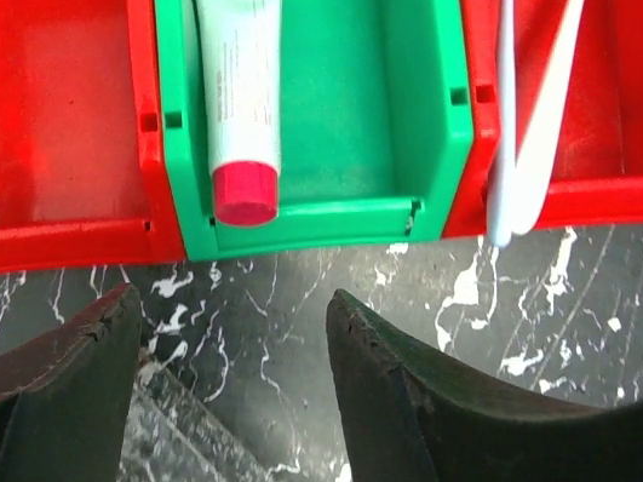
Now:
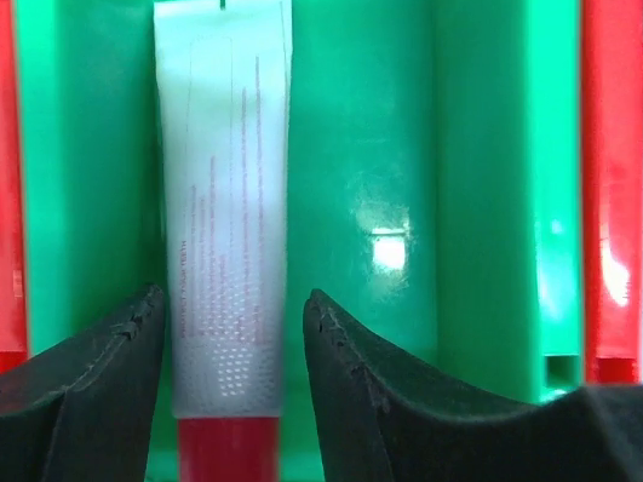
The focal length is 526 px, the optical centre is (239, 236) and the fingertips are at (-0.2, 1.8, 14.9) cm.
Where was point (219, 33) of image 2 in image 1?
out of view
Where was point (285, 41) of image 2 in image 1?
out of view
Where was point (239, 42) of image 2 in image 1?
out of view
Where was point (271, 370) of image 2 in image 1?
[275, 141]
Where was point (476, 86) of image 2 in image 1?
out of view
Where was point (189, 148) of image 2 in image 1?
[220, 24]
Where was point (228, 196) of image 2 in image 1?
[247, 48]
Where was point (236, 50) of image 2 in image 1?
out of view
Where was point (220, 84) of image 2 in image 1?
out of view
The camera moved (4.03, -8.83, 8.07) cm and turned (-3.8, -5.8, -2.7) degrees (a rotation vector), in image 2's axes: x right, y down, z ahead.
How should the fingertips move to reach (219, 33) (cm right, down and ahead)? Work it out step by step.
Same point in image 1: out of view, so can't triangulate
Depth ≈ 17.1 cm
Right of the camera = (x - centre x) · depth / focal length = (219 - 239) · 17.1 / 526 = -0.7 cm
Down from the camera = (y - centre y) · depth / focal length = (33 - 236) · 17.1 / 526 = -6.6 cm
Offset = (right, down, depth) - fingertips = (-0.7, -6.6, 17.1) - (-0.2, 1.8, 14.9) = (-0.5, -8.4, 2.2) cm
Would the fingertips close on that exact spot? no
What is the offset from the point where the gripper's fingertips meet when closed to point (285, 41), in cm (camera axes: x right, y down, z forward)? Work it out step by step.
Same point in image 1: out of view, so can't triangulate
Depth ≈ 17.0 cm
Right of the camera = (x - centre x) · depth / focal length = (285 - 239) · 17.0 / 526 = 1.5 cm
Down from the camera = (y - centre y) · depth / focal length = (41 - 236) · 17.0 / 526 = -6.3 cm
Offset = (right, down, depth) - fingertips = (1.5, -6.3, 17.0) - (-0.2, 1.8, 14.9) = (1.7, -8.1, 2.1) cm
Would the fingertips close on that exact spot? no
